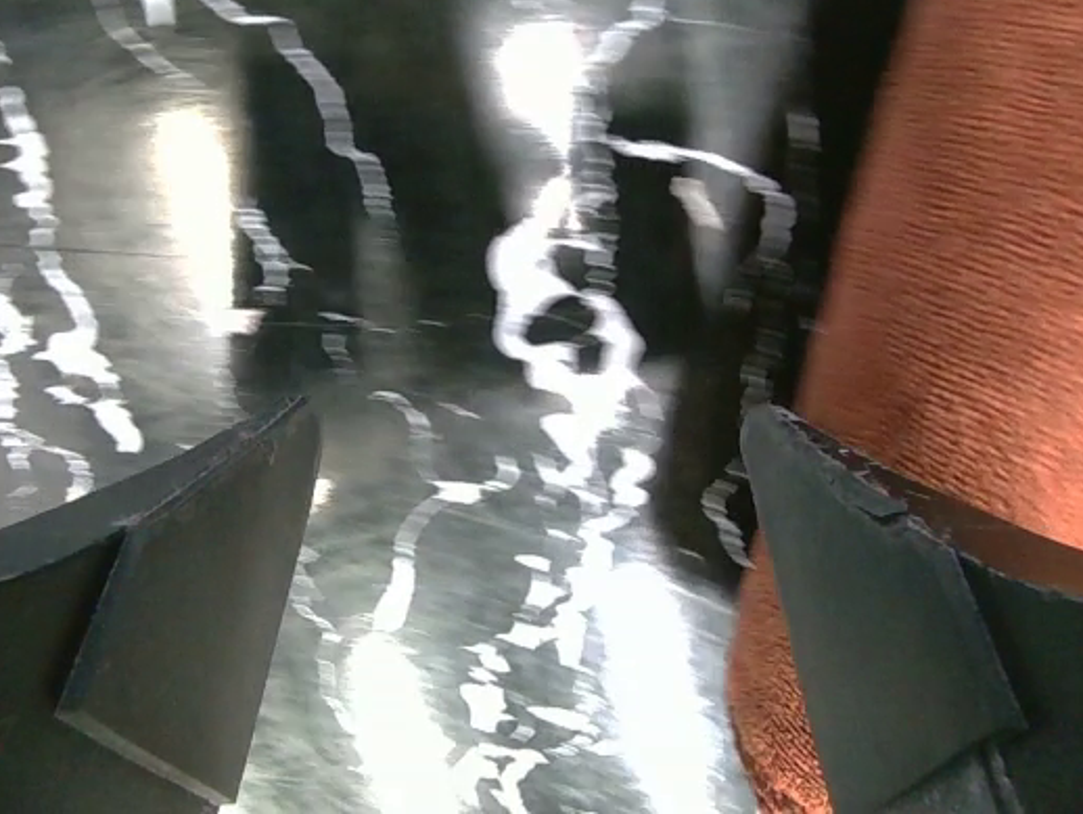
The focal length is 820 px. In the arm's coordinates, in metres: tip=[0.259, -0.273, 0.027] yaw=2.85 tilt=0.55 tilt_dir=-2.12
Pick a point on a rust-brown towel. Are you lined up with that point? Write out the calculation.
Rust-brown towel: pixel (1010, 352)
Spot straight below the gripper: (518, 381)
Offset right in the picture ≈ 0.071 m
Offset up in the picture ≈ 0.022 m
Picture right, in the arm's axes = (cos(yaw), sin(yaw)) = (cos(2.85), sin(2.85)) = (-0.958, 0.287)
Picture up, in the arm's axes = (-sin(yaw), cos(yaw)) = (-0.287, -0.958)
Move = offset right · picture right + offset up · picture up = 0.071 · (-0.958, 0.287) + 0.022 · (-0.287, -0.958) = (-0.074, -0.001) m
Goal = tip + move = (0.259, -0.273) + (-0.074, -0.001) = (0.185, -0.274) m
Distance to move = √((-0.074)² + (-0.001)²) = 0.074 m
Lined up (within 0.02 m)? 0.074 ≥ 0.02, so no
